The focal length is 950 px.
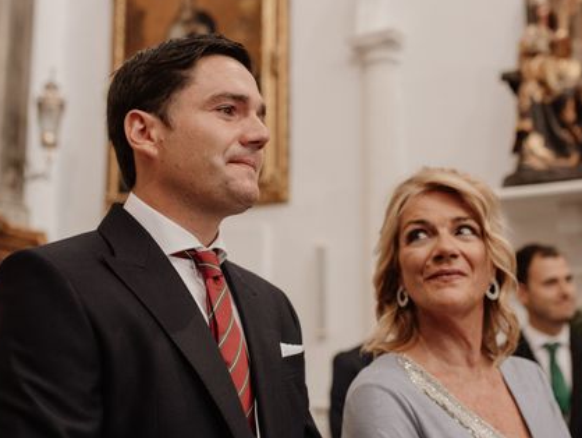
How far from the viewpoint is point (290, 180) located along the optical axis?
801 cm

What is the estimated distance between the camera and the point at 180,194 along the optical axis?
2113mm

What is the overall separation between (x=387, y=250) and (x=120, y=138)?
0.82m

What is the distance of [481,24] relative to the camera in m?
7.31

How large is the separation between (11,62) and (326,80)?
9.53ft

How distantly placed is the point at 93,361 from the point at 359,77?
626 centimetres

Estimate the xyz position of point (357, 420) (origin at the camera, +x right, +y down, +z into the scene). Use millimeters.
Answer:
(160, 488, 2302)

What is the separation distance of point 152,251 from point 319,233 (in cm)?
578

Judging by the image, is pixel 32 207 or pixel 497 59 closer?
pixel 497 59

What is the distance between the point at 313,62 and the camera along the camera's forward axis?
26.5 ft

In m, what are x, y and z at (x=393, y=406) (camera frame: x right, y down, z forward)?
(0.25, 0.45, 2.27)

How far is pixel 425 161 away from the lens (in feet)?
24.5

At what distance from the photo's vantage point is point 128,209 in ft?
7.07

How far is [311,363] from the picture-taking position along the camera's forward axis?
755cm

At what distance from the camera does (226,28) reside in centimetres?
859

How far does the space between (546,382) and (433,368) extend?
43 cm

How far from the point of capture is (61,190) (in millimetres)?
9354

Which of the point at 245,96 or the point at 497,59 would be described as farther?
the point at 497,59

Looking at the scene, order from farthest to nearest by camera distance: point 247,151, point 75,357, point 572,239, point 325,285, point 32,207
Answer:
point 32,207, point 325,285, point 572,239, point 247,151, point 75,357

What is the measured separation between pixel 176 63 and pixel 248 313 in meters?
0.60

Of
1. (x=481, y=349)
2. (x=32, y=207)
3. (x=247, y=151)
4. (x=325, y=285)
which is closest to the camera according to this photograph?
(x=247, y=151)

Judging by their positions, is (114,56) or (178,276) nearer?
(178,276)

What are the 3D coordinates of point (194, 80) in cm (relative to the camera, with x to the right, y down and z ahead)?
(-22, -31, 215)
